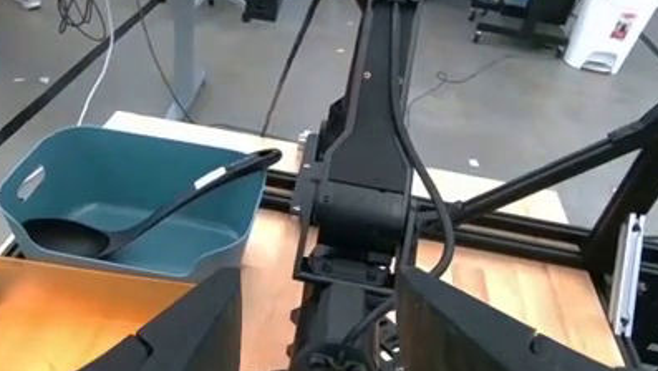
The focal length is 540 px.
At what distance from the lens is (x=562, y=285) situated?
751mm

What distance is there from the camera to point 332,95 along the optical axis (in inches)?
119.36

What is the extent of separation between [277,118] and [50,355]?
2283 mm

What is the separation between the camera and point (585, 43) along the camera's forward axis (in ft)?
12.400

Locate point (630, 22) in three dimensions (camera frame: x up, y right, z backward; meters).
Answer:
(1.039, 1.910, -3.661)

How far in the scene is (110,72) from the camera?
2.839 m

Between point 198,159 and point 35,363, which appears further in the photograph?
point 198,159

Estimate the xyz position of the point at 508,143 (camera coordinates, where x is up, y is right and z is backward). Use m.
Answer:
(0.215, 0.909, -2.880)

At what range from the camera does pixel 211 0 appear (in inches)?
153.50

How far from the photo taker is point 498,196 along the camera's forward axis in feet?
2.410

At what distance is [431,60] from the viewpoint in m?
3.605

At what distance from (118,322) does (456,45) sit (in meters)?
3.671

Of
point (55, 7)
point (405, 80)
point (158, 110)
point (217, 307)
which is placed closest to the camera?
point (217, 307)

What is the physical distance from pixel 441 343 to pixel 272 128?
2.614m

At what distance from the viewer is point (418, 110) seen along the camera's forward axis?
3.023 meters

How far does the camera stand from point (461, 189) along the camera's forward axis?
0.886 m

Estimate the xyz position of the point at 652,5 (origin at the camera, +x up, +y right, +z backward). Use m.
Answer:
(1.117, 1.997, -3.588)

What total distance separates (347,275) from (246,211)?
335 mm

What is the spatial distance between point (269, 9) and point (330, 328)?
3.684 metres

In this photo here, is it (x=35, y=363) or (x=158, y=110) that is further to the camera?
(x=158, y=110)

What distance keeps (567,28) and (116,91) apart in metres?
3.098

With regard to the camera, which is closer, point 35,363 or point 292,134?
point 35,363

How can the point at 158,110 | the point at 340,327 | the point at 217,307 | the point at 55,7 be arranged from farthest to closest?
the point at 55,7
the point at 158,110
the point at 340,327
the point at 217,307
